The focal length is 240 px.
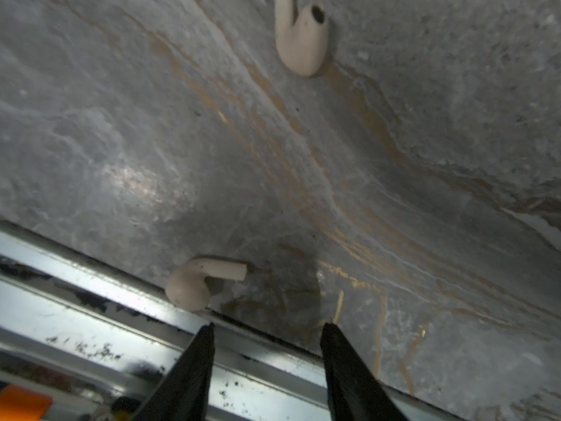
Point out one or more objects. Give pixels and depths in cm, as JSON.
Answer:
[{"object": "table", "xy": [418, 146], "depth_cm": 9.4}]

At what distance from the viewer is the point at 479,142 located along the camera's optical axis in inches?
3.80

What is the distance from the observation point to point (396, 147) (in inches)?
3.68

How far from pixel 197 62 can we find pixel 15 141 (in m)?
0.07

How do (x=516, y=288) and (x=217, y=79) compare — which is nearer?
(x=217, y=79)

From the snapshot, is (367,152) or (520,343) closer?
(367,152)

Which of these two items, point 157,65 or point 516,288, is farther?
point 516,288

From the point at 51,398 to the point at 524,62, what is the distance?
0.22 m

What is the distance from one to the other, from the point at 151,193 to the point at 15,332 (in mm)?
84

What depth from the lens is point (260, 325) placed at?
106mm

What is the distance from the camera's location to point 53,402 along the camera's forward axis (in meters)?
0.09

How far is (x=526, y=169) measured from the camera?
101mm

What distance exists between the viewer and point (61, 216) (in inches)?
3.42

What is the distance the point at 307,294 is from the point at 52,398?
0.362 feet

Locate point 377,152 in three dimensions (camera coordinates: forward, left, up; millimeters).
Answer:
(93, -37, 21)

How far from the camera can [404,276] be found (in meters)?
0.11

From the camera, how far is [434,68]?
0.09 meters

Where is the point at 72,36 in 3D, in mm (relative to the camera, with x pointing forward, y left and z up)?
(74, 70, 55)
